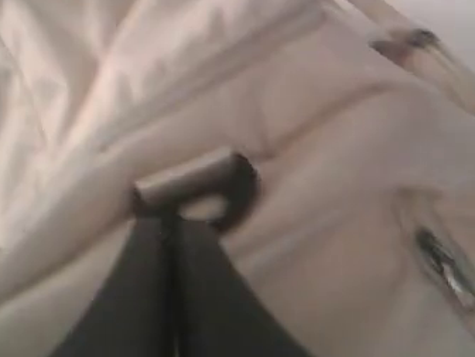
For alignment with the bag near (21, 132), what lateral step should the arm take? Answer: Roughly 0.078 metres to the left for the bag near (21, 132).
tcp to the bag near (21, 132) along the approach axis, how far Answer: 0.268 metres in the pointing direction.
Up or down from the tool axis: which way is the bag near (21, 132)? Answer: To aim directly at the bag near (21, 132), the end effector must shift, in its own frame, down.
